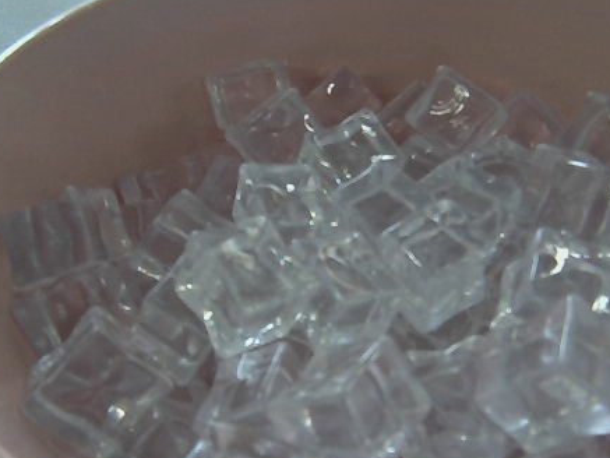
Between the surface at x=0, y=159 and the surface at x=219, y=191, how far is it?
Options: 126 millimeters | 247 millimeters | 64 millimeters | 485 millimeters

64 millimeters

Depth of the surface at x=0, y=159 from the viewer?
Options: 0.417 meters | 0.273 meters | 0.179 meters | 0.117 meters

0.179 meters

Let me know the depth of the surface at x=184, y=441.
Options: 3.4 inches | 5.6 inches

5.6 inches

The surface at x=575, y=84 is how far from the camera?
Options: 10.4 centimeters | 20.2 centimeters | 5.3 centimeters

20.2 centimeters

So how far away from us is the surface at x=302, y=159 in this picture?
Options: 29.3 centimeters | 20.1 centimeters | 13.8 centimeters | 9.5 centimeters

20.1 centimeters

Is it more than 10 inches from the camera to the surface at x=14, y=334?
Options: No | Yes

No

